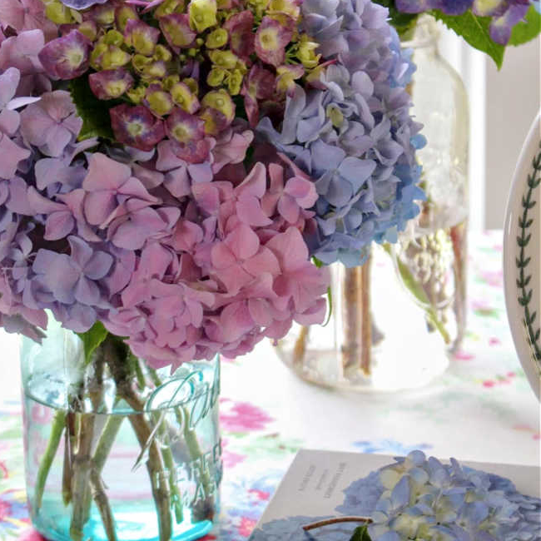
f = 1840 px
If I'm looking through this camera, how far away is the clear glass vase seen at (409,272)?
The clear glass vase seen at (409,272) sits about 1097mm away.
How far back from the lens is the white ceramic plate seen at (526,256)?
Roughly 904mm.
What is the longest dimension of the clear glass vase seen at (409,272)?
223mm, roughly.
Depth to the blue glass mason jar seen at (117,447), please.
About 878mm.
how far apart the blue glass mason jar seen at (117,447) and the white ceramic plate seen at (526,256)
My estimate is 220mm.
